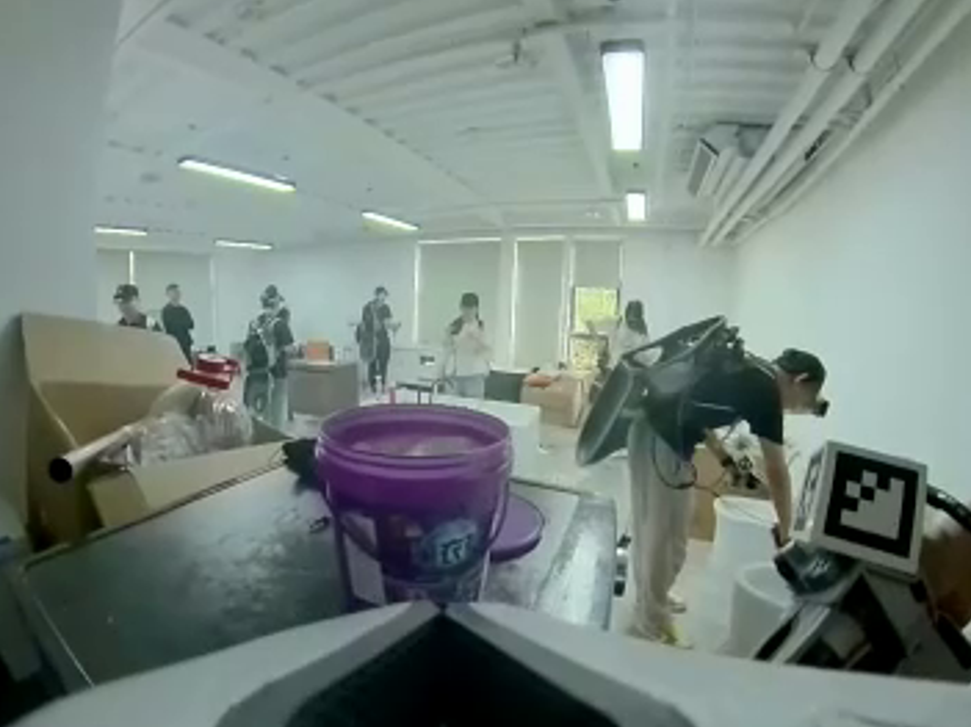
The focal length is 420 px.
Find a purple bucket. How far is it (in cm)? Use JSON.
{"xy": [413, 479], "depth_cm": 27.9}
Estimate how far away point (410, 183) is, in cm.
398.2
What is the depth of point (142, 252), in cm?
414.6
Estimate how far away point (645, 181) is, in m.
3.36
